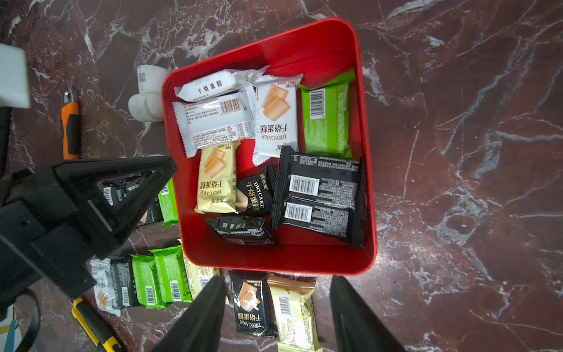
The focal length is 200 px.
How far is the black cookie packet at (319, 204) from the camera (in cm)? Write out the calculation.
Physical size ~ 6.8 cm
Endpoints: (316, 231), (327, 157)
Size in pixels = sqrt((327 - 316)**2 + (231 - 157)**2) = 75 px
Distance = focal length * physical size / size in pixels = 200 * 6.8 / 75 = 18.1 cm
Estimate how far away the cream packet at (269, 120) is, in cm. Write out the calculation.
Physical size ~ 4.6 cm
Endpoints: (254, 120), (296, 120)
Size in pixels = 296 - 254 = 42 px
Distance = focal length * physical size / size in pixels = 200 * 4.6 / 42 = 21.9 cm
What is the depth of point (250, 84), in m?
0.211
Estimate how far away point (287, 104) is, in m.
0.204
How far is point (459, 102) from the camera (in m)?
0.171
